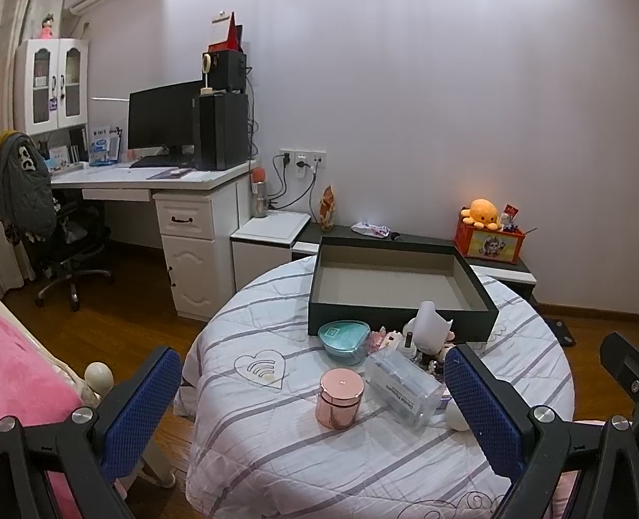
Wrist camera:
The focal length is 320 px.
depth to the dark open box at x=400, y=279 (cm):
58.9
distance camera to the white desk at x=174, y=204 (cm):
125.6
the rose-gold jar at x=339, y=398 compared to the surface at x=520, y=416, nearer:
surface at x=520, y=416
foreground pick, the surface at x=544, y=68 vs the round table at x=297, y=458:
round table at x=297, y=458
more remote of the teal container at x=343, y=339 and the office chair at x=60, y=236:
office chair
